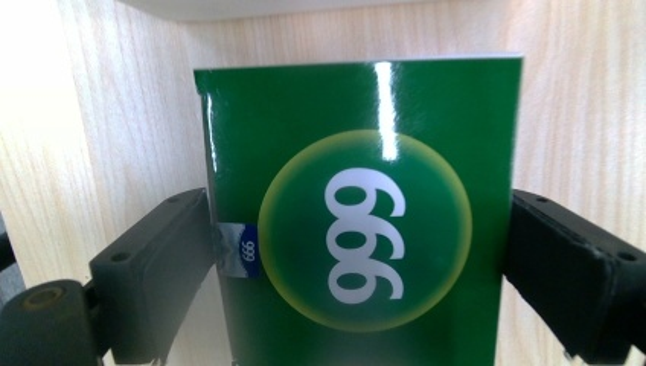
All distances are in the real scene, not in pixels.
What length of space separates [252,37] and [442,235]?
12.0 cm

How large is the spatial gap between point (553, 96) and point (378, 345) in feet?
0.460

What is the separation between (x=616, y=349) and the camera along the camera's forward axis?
63 millimetres

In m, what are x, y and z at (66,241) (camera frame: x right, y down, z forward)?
(-0.131, 0.030, 0.168)

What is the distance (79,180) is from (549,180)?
0.749ft

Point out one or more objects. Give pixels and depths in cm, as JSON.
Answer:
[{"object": "yellow-ringed disc", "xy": [358, 221], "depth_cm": 7.2}]

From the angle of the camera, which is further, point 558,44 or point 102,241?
point 102,241

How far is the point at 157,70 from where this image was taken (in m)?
0.148

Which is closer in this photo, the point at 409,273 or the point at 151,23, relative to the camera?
the point at 409,273

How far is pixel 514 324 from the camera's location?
178 millimetres

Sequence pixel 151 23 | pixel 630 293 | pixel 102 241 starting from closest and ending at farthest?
pixel 630 293, pixel 151 23, pixel 102 241

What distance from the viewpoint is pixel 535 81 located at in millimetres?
148

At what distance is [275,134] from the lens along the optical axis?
0.070 m

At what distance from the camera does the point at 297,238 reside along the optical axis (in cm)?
7.3

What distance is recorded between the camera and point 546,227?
7.3cm

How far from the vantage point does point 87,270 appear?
0.172 meters

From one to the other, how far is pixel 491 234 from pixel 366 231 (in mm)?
28

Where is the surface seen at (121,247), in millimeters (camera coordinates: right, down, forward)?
(-40, 13, 65)
